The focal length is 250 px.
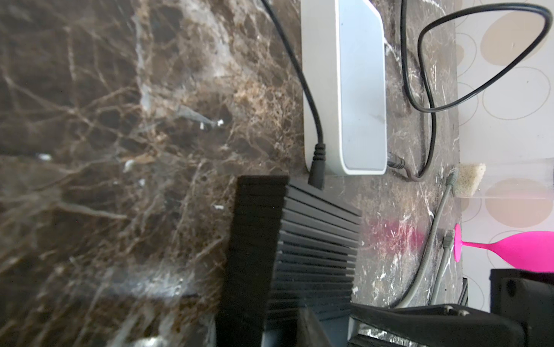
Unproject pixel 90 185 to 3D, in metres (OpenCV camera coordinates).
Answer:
(-0.053, 0.003, 0.067)

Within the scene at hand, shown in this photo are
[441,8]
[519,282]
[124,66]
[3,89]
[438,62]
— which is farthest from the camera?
[441,8]

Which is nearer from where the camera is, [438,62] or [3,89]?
[3,89]

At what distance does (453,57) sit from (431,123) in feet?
0.875

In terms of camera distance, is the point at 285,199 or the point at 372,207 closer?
the point at 285,199

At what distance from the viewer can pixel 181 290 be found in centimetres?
8.7

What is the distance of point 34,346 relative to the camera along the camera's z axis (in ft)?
0.185

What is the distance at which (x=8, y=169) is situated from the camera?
0.055 m

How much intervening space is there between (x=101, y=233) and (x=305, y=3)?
0.482 ft

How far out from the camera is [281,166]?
132 mm

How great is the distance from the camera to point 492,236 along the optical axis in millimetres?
637

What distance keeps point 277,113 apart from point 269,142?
0.053 feet

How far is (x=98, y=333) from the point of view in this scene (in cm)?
6.7

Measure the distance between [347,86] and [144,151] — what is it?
0.360 ft

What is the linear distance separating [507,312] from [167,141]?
17.5 cm

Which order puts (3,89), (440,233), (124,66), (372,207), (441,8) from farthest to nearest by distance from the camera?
(441,8)
(440,233)
(372,207)
(124,66)
(3,89)

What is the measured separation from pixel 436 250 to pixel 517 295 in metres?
0.317

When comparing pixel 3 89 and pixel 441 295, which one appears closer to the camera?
pixel 3 89

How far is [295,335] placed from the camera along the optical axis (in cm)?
9.3

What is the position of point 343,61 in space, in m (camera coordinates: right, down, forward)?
(0.035, -0.056, 0.142)

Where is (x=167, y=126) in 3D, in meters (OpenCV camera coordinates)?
(-0.039, -0.015, 0.086)

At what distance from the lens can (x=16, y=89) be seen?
0.057 meters

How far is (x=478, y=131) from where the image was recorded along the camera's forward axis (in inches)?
25.58
